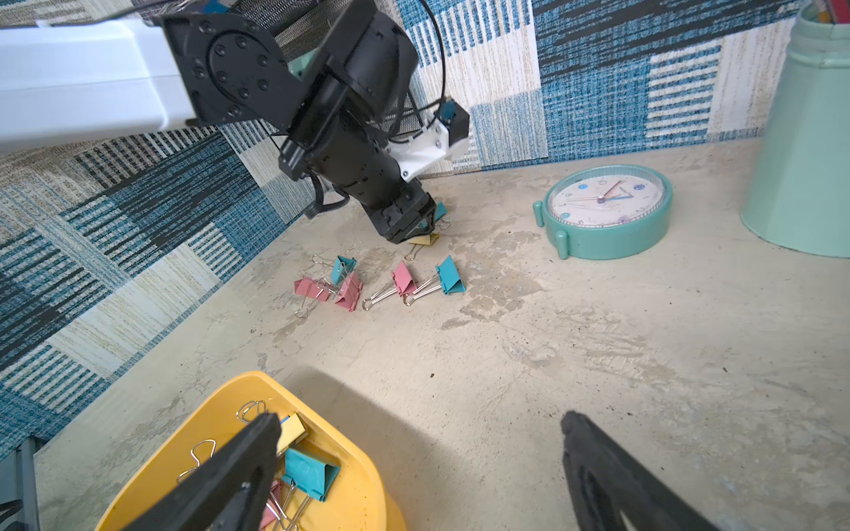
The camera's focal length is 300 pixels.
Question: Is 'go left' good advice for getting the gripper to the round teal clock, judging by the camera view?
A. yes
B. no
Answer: B

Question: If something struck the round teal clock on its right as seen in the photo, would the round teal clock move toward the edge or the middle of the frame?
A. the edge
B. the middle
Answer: B

